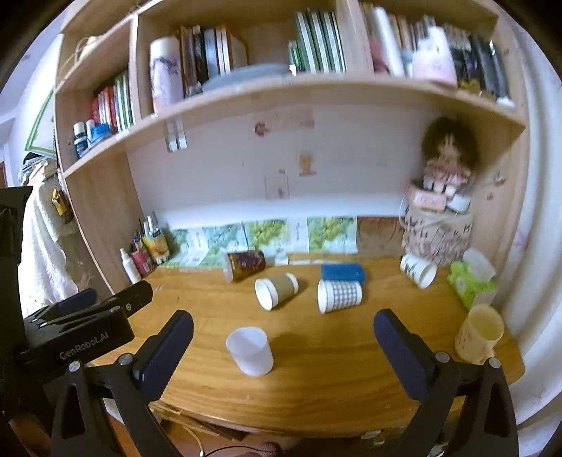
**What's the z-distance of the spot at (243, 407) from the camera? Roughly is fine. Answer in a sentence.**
The distance between the lens and the spot at (243, 407) is 28 centimeters.

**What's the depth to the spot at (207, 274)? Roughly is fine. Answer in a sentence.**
The camera is separated from the spot at (207, 274) by 63 centimeters.

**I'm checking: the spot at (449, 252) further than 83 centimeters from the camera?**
No

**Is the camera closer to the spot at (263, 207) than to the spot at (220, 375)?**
No

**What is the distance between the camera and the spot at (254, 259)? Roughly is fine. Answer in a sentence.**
Relative to the camera, the spot at (254, 259) sits at a depth of 58 centimeters.

